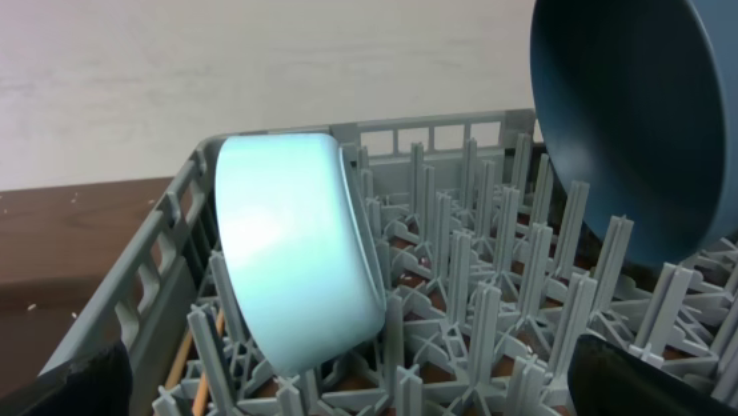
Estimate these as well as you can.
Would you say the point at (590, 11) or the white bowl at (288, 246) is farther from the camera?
the point at (590, 11)
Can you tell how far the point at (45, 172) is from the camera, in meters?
0.582 m
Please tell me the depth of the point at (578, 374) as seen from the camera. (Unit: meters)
0.086 m
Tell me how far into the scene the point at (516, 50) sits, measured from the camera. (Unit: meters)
0.564 m
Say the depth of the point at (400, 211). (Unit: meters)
0.468 m
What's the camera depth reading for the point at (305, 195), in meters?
0.164 m
